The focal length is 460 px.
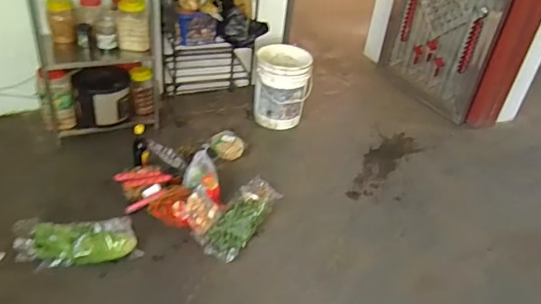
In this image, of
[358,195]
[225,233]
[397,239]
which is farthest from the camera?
[358,195]

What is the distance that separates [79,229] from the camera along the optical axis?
5.359 feet

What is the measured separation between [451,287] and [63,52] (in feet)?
6.68

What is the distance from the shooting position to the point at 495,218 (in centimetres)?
205.2

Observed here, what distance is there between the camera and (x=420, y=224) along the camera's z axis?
2037 millimetres

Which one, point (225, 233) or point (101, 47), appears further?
point (101, 47)

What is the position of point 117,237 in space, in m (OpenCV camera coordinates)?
(-0.549, 0.307, 1.650)

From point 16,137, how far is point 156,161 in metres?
0.70

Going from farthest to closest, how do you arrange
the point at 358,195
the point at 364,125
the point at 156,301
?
the point at 364,125, the point at 358,195, the point at 156,301

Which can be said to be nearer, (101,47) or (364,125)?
(101,47)

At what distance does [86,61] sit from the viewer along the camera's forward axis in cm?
214.1

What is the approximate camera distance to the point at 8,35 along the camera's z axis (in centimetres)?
222.8

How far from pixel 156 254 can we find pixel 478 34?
2.05 metres

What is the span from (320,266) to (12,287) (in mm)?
1083

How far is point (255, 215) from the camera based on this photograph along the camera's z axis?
6.076 ft

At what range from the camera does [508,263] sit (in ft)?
6.39

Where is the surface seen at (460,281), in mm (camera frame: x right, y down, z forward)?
(799, 545, 1926)

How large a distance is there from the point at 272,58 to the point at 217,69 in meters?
0.33

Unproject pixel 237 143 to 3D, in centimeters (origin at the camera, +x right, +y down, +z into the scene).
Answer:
(-15.7, -4.3, 218.3)

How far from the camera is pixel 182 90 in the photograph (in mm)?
2427

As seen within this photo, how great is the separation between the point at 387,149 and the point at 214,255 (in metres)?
1.21

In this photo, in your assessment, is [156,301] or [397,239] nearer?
[156,301]

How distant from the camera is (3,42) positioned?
7.334 feet
